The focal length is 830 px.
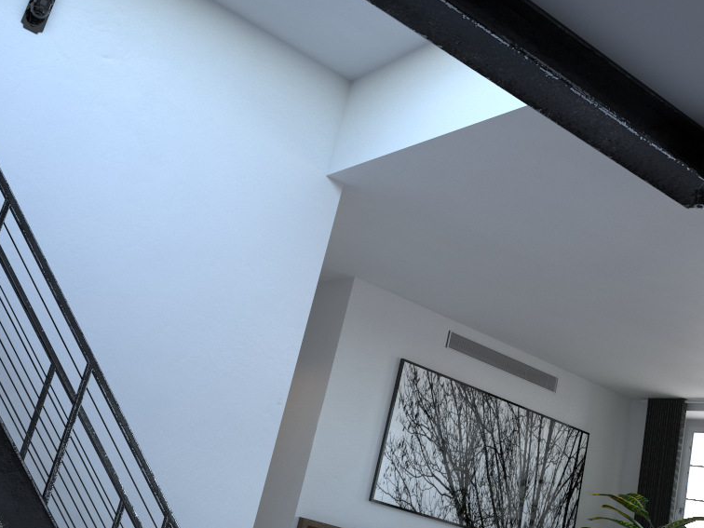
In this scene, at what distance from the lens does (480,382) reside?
807 cm

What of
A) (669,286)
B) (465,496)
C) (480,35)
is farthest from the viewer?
(465,496)

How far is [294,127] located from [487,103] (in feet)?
4.79

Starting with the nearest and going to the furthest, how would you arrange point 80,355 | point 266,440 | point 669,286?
1. point 80,355
2. point 266,440
3. point 669,286

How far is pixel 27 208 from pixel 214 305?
117 centimetres

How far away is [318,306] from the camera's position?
7.66m

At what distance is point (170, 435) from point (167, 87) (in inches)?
77.9

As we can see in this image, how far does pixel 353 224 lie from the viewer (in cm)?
606

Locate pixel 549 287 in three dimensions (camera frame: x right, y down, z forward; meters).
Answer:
(1.49, 0.18, 6.34)

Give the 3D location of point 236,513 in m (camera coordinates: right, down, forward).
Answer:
(-0.66, 1.42, 4.69)

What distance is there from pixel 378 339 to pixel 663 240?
299cm

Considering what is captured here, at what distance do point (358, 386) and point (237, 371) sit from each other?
2596 millimetres

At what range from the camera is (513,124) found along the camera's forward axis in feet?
13.5

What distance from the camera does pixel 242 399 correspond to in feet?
15.7

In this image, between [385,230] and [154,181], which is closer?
[154,181]

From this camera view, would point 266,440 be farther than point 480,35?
Yes

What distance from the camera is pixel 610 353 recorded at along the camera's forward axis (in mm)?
7716

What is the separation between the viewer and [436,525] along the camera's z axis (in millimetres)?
7573

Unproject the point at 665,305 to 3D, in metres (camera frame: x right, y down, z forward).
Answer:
(2.26, 0.30, 6.12)

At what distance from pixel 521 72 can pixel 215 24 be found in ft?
13.6

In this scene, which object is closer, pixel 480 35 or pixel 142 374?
pixel 480 35

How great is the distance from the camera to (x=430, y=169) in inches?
190

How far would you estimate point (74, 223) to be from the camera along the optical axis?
431cm
